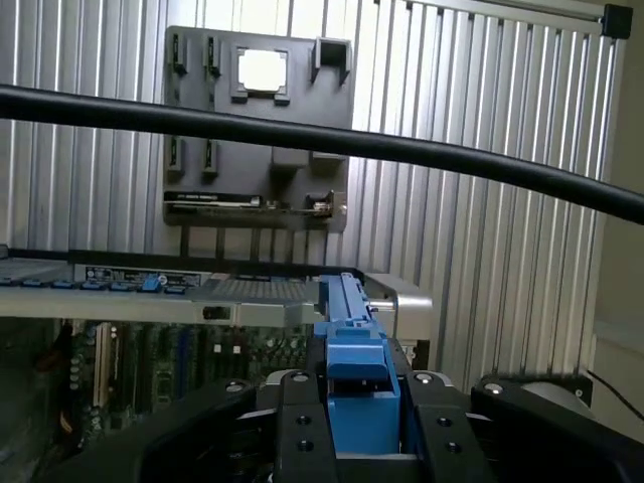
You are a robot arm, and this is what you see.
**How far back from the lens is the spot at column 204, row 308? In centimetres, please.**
29.0 cm

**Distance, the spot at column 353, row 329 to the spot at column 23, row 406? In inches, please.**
14.6 in

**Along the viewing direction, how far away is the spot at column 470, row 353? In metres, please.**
0.508 m

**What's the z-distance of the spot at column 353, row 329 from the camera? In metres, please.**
0.137 m

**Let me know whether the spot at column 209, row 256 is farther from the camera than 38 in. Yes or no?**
No

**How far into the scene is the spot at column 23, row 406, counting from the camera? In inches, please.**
13.9 in

